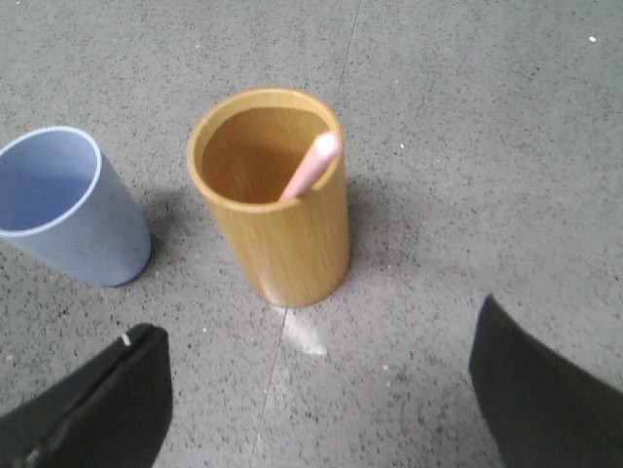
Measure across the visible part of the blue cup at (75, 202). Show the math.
Real span ≈ 9.8 cm
Edge pixels: (75, 128), (75, 276)
Span in pixels = 276 − 128 = 148 px
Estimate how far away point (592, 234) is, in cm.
34.1
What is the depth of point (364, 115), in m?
0.42
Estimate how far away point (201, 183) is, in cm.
23.7
